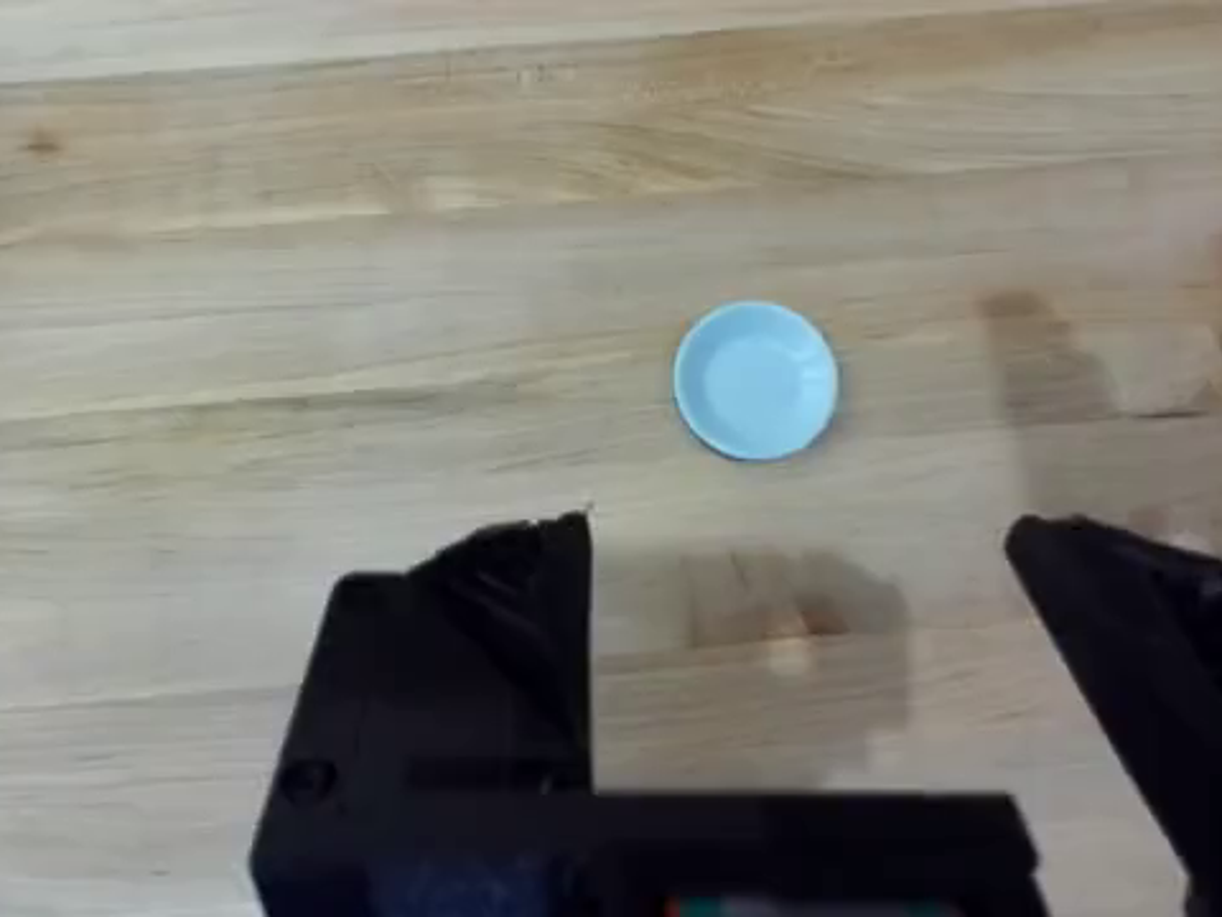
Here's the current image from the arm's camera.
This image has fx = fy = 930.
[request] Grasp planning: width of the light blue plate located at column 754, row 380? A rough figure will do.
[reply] 78 mm
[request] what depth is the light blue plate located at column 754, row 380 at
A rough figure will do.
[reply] 458 mm
